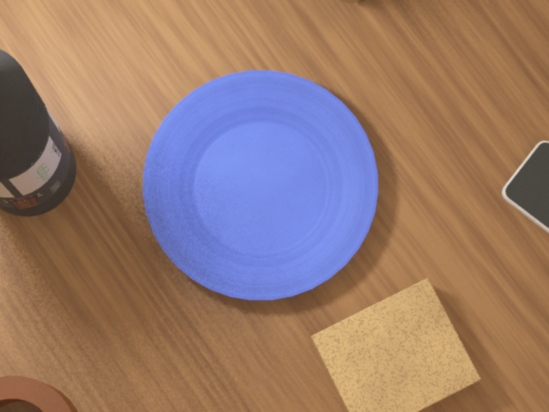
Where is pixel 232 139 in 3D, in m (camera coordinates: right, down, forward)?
(-0.039, -0.061, 1.210)

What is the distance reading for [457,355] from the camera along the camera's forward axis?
45.17 inches

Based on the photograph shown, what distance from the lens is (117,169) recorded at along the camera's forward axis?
47.58 inches

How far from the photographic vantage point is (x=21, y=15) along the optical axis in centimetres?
123.7

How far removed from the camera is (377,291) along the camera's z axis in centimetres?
118.8

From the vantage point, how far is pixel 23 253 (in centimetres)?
119.3

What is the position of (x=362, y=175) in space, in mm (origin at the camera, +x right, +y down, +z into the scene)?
(79, -27, 1191)

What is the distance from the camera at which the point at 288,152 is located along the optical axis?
3.964 ft

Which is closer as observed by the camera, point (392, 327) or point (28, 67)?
point (392, 327)

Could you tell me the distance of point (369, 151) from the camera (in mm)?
1190

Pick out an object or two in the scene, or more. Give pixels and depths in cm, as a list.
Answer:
- box (395, 354): 114.7 cm

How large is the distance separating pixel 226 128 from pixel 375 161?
0.14m

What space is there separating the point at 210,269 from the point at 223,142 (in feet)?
0.39

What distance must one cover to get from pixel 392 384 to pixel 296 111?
0.26 meters

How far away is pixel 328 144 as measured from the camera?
120.5 centimetres

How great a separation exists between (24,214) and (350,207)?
0.29 meters
